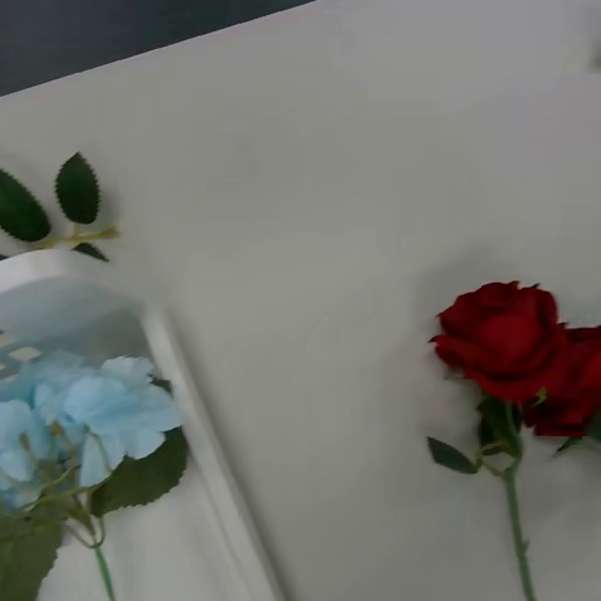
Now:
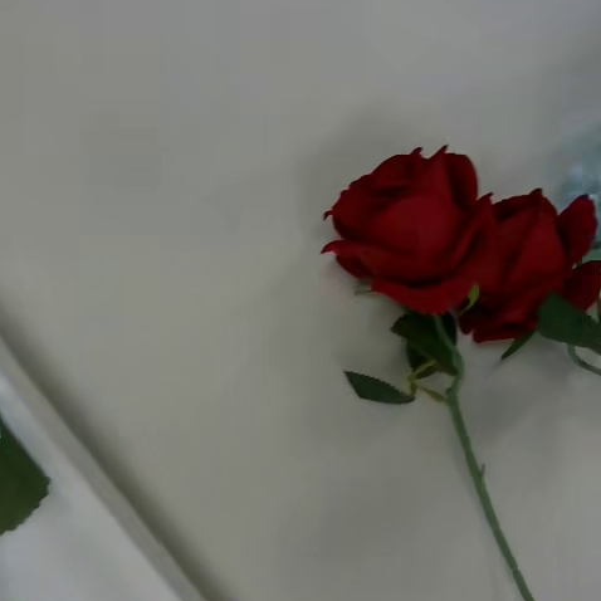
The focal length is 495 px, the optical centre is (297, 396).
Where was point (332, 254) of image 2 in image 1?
[434, 345]
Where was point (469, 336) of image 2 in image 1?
[531, 429]
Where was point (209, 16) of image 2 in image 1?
[373, 166]
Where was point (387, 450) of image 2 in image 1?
[450, 509]
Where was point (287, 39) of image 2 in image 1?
[425, 188]
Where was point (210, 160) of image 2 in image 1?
[354, 262]
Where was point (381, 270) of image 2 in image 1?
[474, 364]
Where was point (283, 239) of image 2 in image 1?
[397, 327]
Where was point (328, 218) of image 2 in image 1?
[437, 318]
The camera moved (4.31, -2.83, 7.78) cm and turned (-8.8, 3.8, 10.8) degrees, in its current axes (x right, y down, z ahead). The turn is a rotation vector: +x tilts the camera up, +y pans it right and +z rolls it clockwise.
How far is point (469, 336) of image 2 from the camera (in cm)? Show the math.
Match in image 1: (531, 429)
Lens distortion: small
With the camera's turn undone = (531, 429) rotated by (8.8, -3.8, -10.8) degrees = (489, 313)
Shift in y = 313 - 336 = -23 px
Pixels from centre = 313 - 396 = -83 px
Depth = (focal length * move down - pixels from centre * move ahead) / shift = (495 * (-2.83) - (-83) * 7.78) / (-23) = (-1400.85 - (-645.74)) / (-23) = -755.11 / (-23) = 32.8 cm
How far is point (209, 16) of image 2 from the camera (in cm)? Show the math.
Match in image 1: (373, 166)
Lens distortion: too large to triangulate
Depth by eye ~ 27.0 cm
